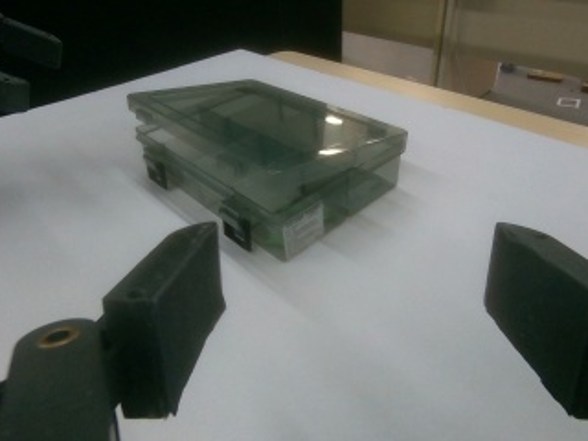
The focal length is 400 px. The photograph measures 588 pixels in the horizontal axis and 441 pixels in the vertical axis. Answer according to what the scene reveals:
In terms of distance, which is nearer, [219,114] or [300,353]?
[300,353]

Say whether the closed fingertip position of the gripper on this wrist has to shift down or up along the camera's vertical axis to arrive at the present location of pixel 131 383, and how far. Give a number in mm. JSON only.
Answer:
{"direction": "down", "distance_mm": 21}

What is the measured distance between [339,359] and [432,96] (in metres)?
0.425

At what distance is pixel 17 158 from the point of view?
412 mm

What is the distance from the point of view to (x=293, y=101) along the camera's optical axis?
0.379m

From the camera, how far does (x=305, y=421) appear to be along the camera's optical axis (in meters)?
0.185

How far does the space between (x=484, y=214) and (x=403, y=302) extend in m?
0.109

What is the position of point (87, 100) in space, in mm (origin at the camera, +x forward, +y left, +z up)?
(524, 262, 153)

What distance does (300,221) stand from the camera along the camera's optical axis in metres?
0.257

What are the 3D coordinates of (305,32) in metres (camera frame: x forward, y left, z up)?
(1.313, -0.041, 0.620)

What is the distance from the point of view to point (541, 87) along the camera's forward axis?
2.091m

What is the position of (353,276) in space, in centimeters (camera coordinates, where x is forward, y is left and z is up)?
(25.2, -3.8, -3.6)

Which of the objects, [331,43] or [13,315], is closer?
[13,315]

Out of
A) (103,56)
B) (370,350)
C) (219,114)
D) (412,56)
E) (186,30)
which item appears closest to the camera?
(370,350)

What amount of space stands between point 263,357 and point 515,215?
207 millimetres

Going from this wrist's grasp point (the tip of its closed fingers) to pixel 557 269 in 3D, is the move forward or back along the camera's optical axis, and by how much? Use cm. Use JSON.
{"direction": "back", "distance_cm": 3.8}

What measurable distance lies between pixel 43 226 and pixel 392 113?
347mm

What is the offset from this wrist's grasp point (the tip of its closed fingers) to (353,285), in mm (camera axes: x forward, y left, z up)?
(134, -21, -34)

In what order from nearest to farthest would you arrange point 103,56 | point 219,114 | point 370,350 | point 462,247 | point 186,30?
1. point 370,350
2. point 462,247
3. point 219,114
4. point 103,56
5. point 186,30

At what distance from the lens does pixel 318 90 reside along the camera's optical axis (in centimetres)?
50.2

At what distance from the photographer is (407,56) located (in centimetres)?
247.6

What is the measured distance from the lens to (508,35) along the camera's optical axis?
1.458 metres

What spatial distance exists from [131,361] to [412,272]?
8.19 inches

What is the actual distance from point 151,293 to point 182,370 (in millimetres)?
18

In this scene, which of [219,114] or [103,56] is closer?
[219,114]

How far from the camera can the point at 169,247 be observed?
0.280 ft

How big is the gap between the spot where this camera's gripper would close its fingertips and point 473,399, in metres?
0.127
